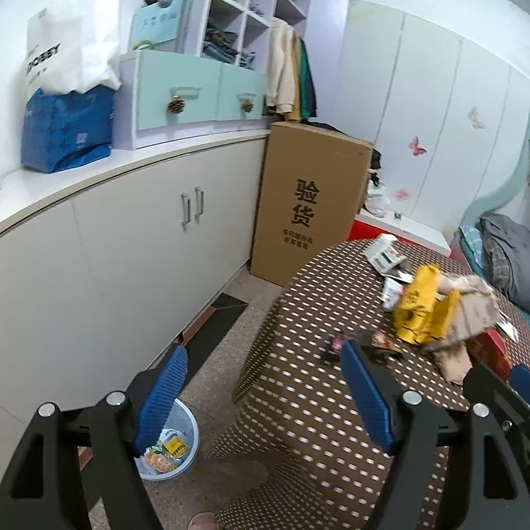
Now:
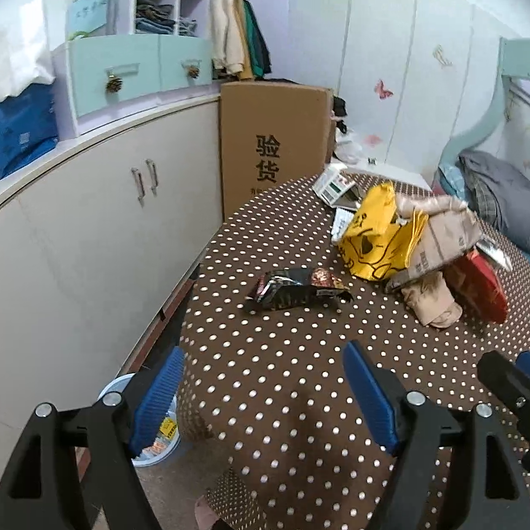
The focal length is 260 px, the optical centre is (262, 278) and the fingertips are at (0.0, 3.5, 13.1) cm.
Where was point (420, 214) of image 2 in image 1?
[455, 294]
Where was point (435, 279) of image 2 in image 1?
[459, 347]
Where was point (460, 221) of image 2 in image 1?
[485, 304]
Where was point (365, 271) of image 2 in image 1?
[408, 335]
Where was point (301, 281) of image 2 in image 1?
[363, 341]
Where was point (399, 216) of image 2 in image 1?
[437, 291]
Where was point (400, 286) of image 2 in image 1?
[433, 350]
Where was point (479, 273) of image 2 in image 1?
[493, 345]
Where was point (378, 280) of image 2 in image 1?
[418, 344]
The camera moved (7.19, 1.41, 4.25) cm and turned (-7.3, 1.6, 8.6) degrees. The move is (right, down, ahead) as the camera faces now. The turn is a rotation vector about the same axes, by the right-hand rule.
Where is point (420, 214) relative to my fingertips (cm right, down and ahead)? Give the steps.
Same point in image 1: (455, 294)
Lens distortion: too large to triangulate
Depth ≈ 21.9 cm
Right of the camera ≈ 15.8 cm
Down from the camera ≈ -6.4 cm
Offset = (right, down, depth) - fingertips = (15.8, -6.4, 21.9) - (0.0, 3.5, 13.1) = (15.8, -9.9, 8.8) cm
Between the fingers? no
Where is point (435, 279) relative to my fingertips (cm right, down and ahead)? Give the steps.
Same point in image 1: (459, 347)
Lens distortion: too large to triangulate
Depth ≈ 20.8 cm
Right of the camera ≈ 16.5 cm
Down from the camera ≈ 0.1 cm
Offset = (right, down, depth) - fingertips = (16.5, 0.1, 20.8) - (0.0, 3.5, 13.1) = (16.5, -3.4, 7.7) cm
Between the fingers? no
